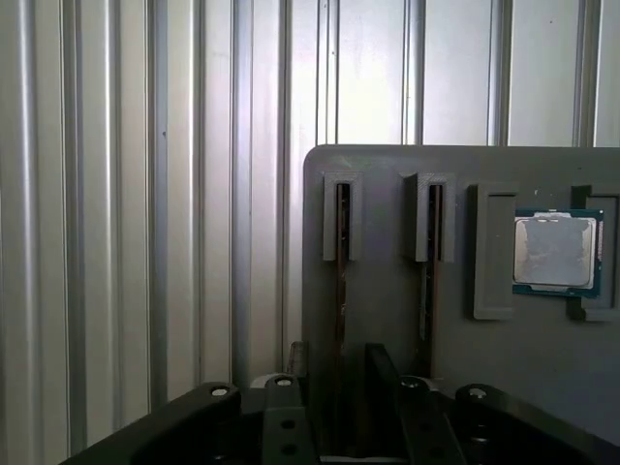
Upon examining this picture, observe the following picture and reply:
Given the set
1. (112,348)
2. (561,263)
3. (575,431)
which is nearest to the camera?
(575,431)

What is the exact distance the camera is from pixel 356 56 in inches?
6.74

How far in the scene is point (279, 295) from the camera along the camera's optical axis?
176mm

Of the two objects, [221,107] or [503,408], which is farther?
[221,107]

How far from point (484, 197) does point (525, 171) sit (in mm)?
26

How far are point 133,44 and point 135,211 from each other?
0.250ft

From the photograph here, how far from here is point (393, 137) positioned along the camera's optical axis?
0.563 ft

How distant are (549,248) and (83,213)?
0.21 metres

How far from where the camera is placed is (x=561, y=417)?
0.17 metres

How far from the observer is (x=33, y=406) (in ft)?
0.59

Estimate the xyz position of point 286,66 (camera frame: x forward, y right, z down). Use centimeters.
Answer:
(17.2, -1.1, -7.7)

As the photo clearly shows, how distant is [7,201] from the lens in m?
0.18

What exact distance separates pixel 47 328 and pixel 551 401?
23.6cm

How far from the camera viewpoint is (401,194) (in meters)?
0.17

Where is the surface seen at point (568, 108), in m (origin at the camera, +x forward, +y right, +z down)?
(0.170, 0.116, -0.058)

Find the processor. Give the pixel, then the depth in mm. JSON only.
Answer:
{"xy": [555, 252], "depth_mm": 159}

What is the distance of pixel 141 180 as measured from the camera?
0.574 feet

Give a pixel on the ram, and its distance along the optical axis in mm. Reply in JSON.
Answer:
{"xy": [341, 282], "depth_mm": 168}
